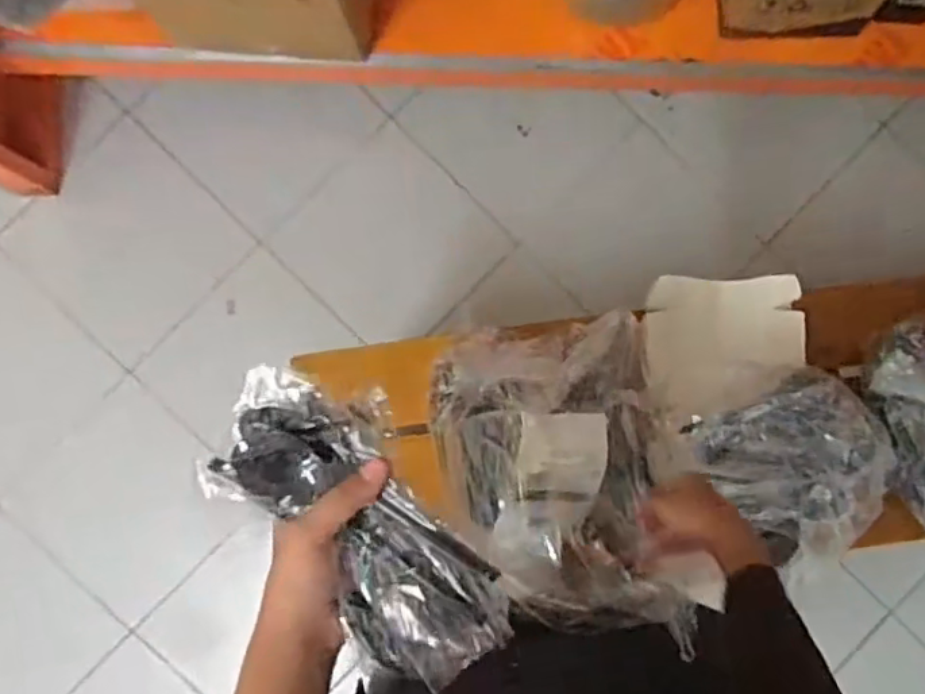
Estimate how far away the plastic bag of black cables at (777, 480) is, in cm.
78.6
